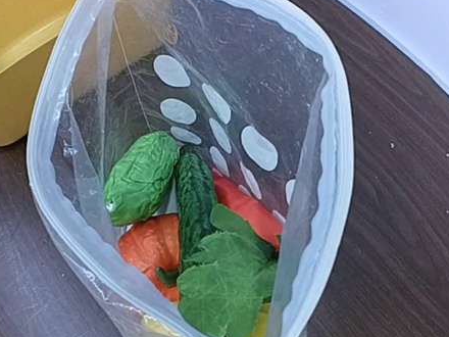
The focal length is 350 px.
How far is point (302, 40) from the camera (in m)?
0.115
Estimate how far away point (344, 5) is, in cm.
48.2
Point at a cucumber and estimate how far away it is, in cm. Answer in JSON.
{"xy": [196, 192], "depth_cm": 18.9}
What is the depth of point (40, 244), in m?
0.315
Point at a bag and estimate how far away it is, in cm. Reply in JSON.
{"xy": [212, 61], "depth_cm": 15.5}
